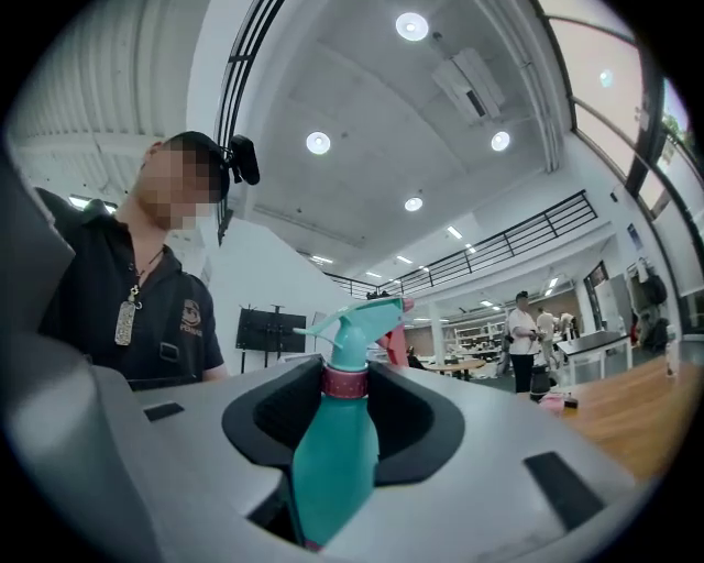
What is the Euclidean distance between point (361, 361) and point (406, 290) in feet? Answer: 19.8 ft.
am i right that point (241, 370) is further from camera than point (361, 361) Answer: Yes.
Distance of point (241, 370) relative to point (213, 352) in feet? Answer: 7.9 ft.
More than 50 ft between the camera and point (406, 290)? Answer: No.
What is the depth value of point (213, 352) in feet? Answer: 1.2 ft.
